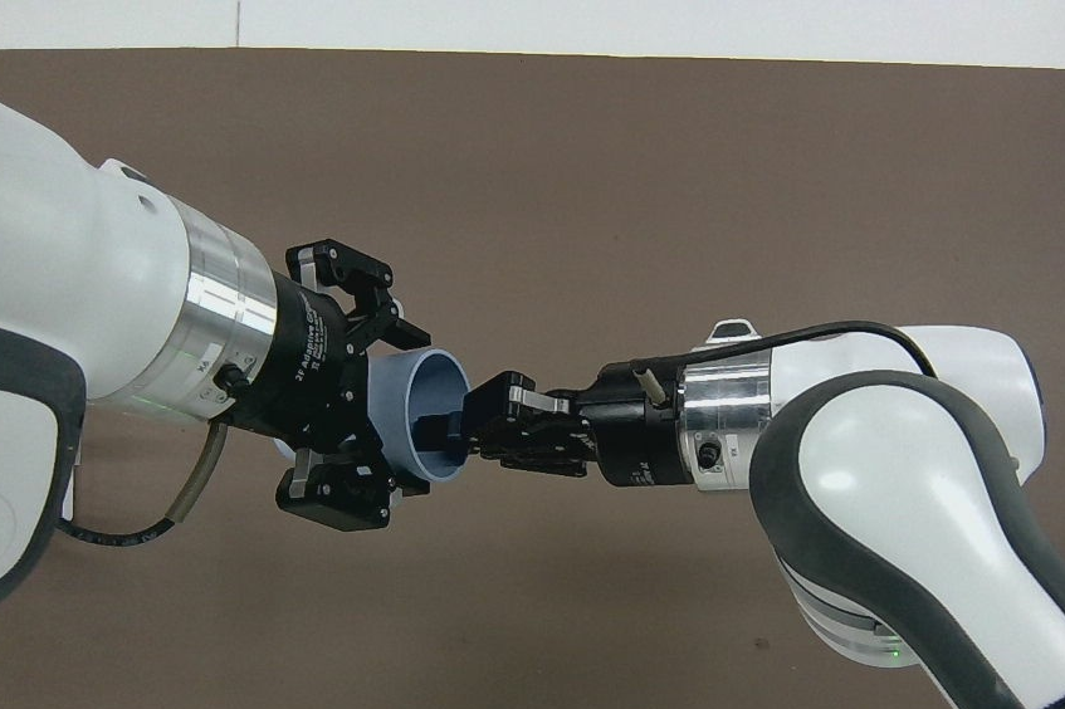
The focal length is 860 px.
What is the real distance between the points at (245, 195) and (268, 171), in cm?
3.4
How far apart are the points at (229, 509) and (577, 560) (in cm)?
34.5
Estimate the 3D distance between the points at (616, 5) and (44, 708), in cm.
90.0
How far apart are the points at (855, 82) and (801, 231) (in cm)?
16.8
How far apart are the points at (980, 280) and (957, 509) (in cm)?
64.4
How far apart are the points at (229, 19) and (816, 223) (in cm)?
64.3
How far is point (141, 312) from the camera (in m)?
0.306
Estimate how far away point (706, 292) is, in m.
0.870
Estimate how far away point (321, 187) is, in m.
0.877
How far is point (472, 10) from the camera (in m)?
0.890
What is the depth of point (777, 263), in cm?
87.5
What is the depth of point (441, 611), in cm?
83.9
